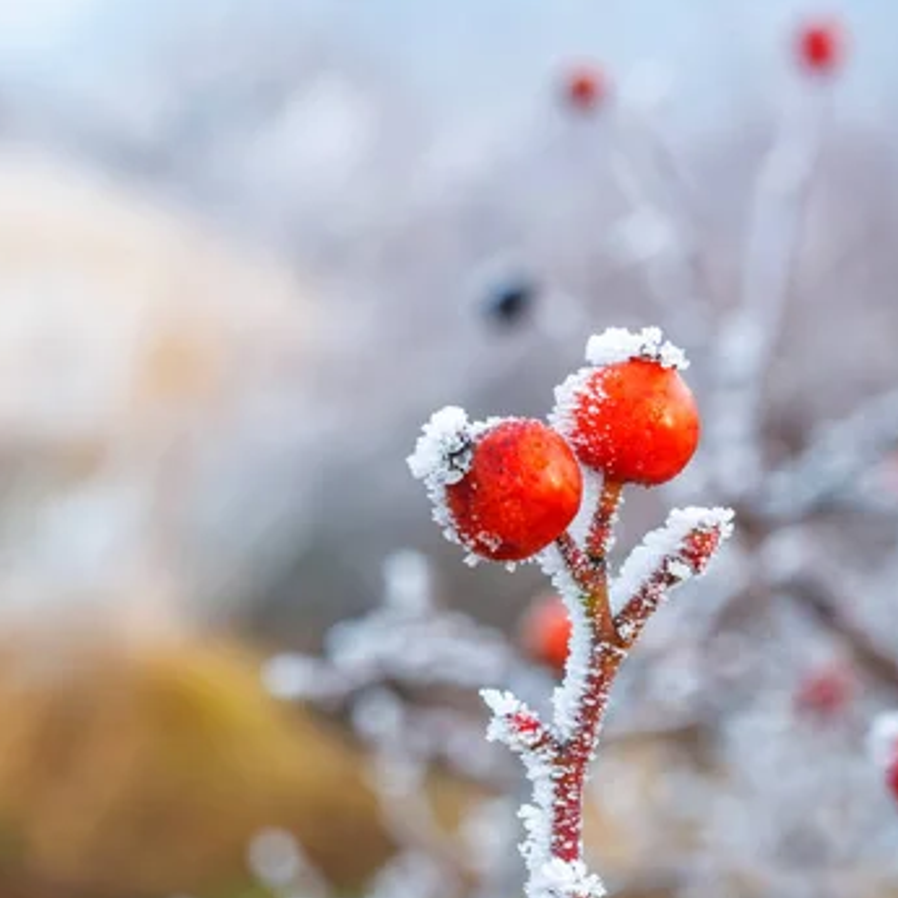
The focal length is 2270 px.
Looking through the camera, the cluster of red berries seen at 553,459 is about 19.3 cm away.
